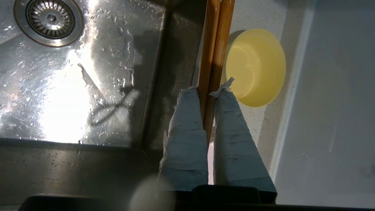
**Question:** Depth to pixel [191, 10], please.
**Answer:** ~14.5 inches.

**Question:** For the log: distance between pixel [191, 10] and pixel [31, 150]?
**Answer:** ~16.9 inches.

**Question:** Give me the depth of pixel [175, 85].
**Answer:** ~15.2 inches.

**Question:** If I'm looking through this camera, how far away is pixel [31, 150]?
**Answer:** ~14.9 inches.

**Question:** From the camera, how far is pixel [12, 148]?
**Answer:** ~14.5 inches.

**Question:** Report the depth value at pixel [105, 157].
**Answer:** ~16.6 inches.

